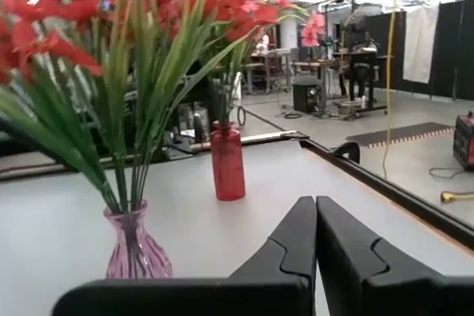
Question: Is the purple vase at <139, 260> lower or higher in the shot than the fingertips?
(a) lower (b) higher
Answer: a

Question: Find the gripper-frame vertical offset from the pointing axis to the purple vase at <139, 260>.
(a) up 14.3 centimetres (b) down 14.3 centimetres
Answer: b

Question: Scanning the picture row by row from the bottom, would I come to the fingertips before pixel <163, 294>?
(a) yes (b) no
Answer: b

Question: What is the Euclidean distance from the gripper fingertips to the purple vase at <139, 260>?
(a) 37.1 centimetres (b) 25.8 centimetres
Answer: b

